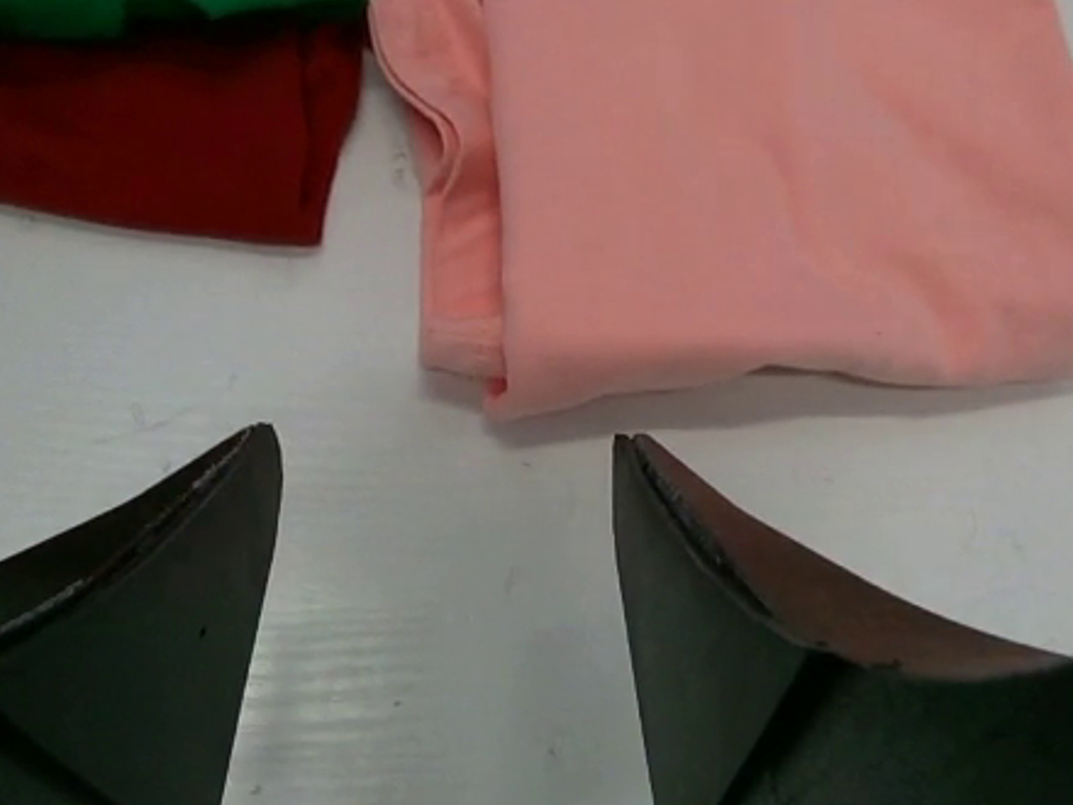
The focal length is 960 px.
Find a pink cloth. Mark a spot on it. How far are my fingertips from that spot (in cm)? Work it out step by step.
Where the fingertips would meet: at (441, 451), depth: about 14.9 cm
Pink cloth: at (752, 57), depth: about 27.4 cm
Forward = object depth - fingertip depth = 27.4 - 14.9 = 12.5 cm
Right of the fingertips: about 8.4 cm
Down from the fingertips: about -9.8 cm
Straight-line distance = sqrt(forward^2 + right^2 + down^2) = sqrt(12.5^2 + 8.4^2 + (-9.8)^2) = 18.0 cm
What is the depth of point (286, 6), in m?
0.26
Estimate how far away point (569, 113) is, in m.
0.26
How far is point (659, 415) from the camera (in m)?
0.26
